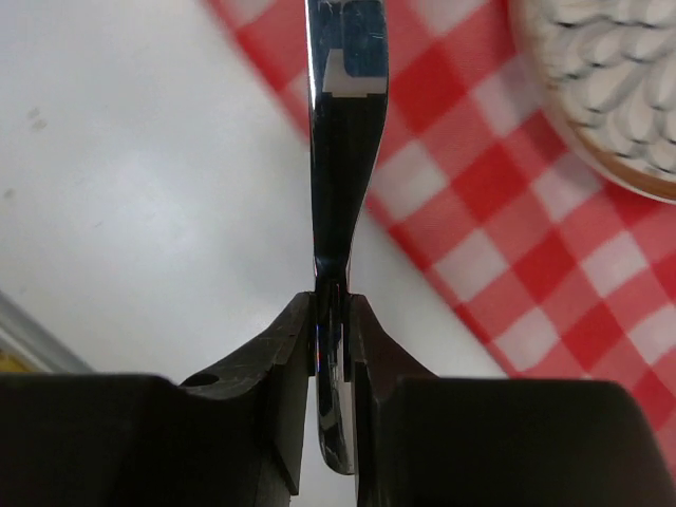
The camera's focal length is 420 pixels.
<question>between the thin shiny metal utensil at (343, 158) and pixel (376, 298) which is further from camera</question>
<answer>pixel (376, 298)</answer>
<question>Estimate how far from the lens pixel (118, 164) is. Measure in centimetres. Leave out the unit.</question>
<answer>20</answer>
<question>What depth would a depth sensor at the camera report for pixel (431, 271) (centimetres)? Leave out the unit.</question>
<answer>22</answer>
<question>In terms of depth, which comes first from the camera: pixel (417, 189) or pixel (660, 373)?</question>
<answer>pixel (417, 189)</answer>
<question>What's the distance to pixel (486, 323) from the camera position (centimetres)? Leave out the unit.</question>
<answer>23</answer>
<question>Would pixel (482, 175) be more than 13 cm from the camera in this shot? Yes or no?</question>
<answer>Yes</answer>
